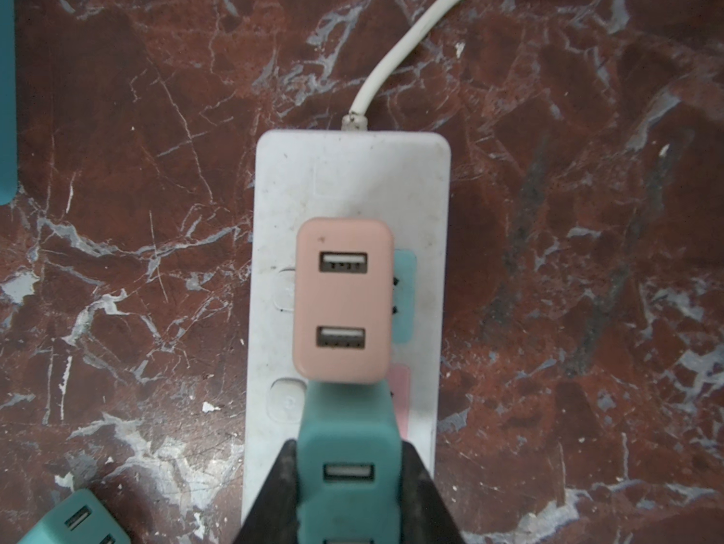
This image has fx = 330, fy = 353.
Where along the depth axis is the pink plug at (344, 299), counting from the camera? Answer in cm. 8.4 centimetres
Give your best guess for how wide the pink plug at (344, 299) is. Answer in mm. 25 millimetres
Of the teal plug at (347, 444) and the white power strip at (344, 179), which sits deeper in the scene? the white power strip
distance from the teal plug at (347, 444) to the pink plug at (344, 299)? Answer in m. 0.032 metres
